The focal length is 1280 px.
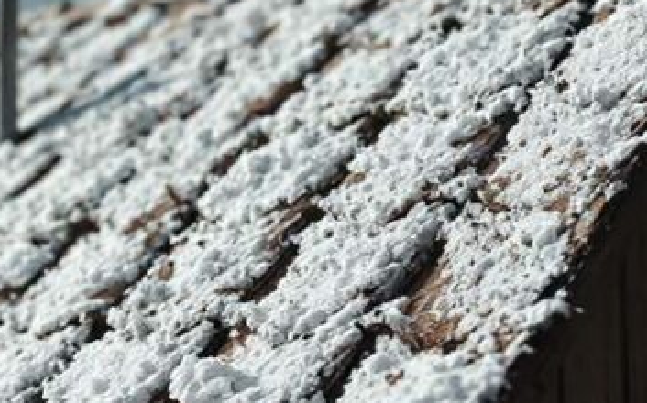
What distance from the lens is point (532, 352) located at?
127 inches

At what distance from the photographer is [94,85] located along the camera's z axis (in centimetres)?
761

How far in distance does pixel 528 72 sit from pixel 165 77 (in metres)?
2.89

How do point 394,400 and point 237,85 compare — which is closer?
point 394,400

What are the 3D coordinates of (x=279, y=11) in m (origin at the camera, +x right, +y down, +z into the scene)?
(-0.24, -1.02, 6.88)

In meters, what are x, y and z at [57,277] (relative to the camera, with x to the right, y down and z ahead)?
(-1.06, 0.30, 5.11)

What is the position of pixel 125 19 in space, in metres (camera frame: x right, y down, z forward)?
(-1.36, -1.25, 8.74)

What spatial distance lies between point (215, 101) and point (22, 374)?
209 centimetres

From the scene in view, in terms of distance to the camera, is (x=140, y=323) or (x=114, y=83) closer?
(x=140, y=323)

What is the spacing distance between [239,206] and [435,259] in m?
1.16

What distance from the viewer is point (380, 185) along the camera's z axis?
4352 millimetres

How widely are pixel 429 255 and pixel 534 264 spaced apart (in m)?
0.45

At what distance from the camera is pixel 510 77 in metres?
4.51

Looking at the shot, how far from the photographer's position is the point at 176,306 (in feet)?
14.2

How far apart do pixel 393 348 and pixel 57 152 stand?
365 cm

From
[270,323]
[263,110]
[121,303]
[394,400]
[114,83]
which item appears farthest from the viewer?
[114,83]

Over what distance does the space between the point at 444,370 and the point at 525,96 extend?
142cm

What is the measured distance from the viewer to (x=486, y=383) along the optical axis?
10.3ft

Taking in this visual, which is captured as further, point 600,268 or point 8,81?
point 8,81

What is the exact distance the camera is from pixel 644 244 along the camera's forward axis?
467 centimetres

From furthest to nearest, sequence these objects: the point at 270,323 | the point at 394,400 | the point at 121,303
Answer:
the point at 121,303
the point at 270,323
the point at 394,400

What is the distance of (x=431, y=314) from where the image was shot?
141 inches

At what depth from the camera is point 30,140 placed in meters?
7.23
